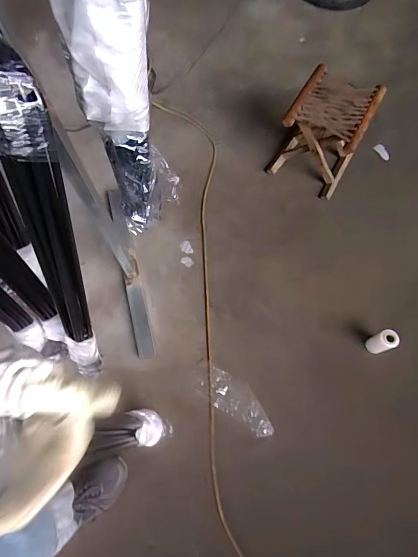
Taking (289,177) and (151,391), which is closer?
(151,391)

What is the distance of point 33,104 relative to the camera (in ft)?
1.06

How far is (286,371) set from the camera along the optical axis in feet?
3.33

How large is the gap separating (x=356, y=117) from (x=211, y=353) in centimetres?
81.5

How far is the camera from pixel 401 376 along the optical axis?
0.98 meters

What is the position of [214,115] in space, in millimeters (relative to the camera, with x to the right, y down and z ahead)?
(20, -604, 1271)

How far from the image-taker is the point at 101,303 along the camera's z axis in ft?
3.59

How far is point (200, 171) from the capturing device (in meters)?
1.21

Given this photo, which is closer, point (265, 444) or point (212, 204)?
point (265, 444)

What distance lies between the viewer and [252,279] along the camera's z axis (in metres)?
1.09

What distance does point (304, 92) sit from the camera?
1038 millimetres

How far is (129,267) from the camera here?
1068 millimetres

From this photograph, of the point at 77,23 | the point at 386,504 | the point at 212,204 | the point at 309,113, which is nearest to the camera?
the point at 77,23

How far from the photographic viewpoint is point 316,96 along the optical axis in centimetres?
105.4

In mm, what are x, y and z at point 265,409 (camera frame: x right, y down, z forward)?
(164, 378, 988)

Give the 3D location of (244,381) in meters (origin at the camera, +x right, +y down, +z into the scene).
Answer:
(0.103, 0.300, 1.002)

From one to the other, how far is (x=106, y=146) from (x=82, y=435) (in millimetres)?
299

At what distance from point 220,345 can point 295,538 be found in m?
0.52

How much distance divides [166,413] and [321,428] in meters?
0.44

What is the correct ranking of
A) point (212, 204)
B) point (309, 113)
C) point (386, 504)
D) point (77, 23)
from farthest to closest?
point (212, 204) → point (309, 113) → point (386, 504) → point (77, 23)

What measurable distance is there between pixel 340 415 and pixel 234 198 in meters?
0.78

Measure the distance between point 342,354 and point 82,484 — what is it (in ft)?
2.55

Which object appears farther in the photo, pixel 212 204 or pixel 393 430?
pixel 212 204
